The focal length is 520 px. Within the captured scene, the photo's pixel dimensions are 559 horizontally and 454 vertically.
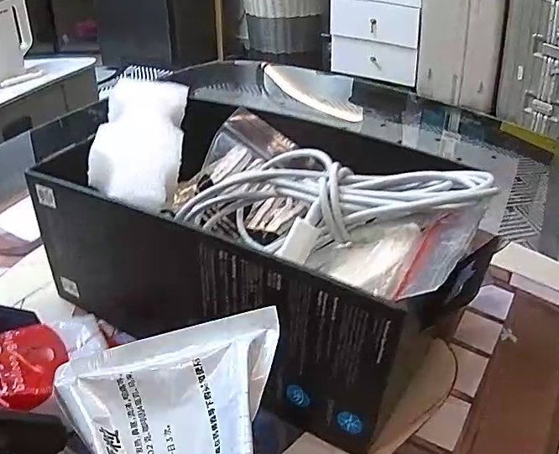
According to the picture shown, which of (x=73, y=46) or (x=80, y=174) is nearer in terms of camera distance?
(x=80, y=174)

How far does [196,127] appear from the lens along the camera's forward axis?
30.4 centimetres

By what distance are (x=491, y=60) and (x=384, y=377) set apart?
183.1 cm

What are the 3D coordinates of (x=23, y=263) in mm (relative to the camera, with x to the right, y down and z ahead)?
(-153, 16, 283)

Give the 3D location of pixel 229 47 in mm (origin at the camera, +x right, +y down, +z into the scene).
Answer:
(-221, -899, 2444)

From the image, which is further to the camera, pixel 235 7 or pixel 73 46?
pixel 73 46

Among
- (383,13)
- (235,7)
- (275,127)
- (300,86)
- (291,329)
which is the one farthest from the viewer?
(235,7)

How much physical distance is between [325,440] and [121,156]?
0.144m

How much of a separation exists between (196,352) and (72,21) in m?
3.011

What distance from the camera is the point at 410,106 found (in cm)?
59.0

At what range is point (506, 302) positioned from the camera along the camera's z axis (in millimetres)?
268

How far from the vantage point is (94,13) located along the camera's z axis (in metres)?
2.443

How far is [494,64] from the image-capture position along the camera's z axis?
170.0 centimetres

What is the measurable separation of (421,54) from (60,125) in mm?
1615

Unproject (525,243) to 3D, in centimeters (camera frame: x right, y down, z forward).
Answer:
(17.3, 0.4, 33.7)

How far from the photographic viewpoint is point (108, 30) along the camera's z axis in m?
2.455

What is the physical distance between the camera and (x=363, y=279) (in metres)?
0.168

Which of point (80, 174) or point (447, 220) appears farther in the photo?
point (80, 174)

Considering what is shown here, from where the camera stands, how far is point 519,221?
1.199 feet

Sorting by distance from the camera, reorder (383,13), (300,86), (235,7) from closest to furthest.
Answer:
(300,86) < (383,13) < (235,7)

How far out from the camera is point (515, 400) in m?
0.207

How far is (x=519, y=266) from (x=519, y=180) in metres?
0.177

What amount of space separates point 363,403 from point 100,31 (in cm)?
273.7
